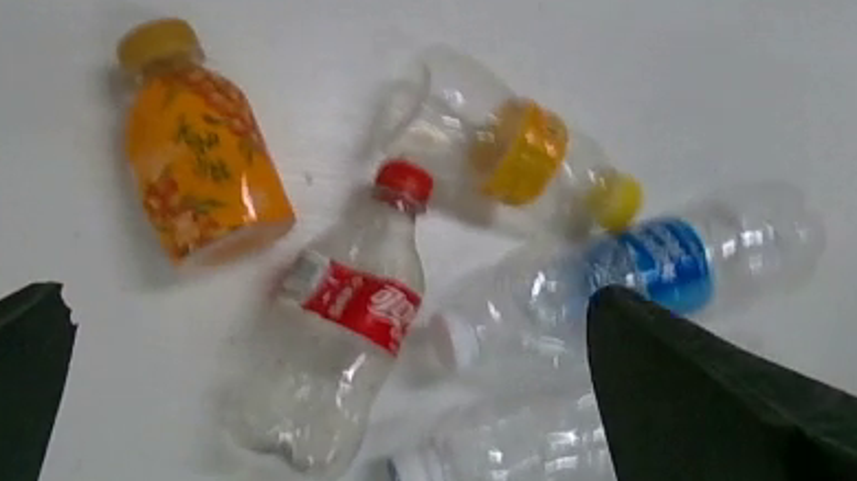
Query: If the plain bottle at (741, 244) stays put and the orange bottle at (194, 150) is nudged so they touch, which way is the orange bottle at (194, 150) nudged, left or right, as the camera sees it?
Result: right
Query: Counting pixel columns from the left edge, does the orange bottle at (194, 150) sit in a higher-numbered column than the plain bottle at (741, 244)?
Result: no
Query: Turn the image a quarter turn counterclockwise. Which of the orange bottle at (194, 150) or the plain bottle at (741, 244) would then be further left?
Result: the orange bottle
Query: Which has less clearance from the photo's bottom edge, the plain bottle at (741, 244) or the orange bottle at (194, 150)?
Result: the plain bottle
